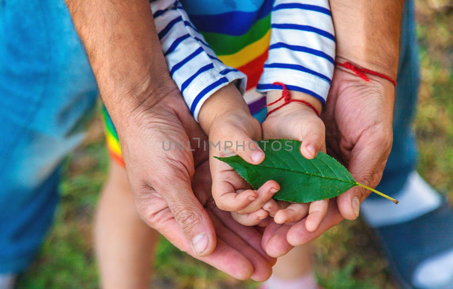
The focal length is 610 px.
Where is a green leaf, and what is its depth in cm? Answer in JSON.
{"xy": [296, 172], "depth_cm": 51.0}
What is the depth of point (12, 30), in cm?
58.7
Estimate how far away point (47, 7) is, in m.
0.573
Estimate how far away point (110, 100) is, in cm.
55.0
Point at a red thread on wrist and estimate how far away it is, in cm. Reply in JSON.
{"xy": [364, 71], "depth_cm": 58.8}
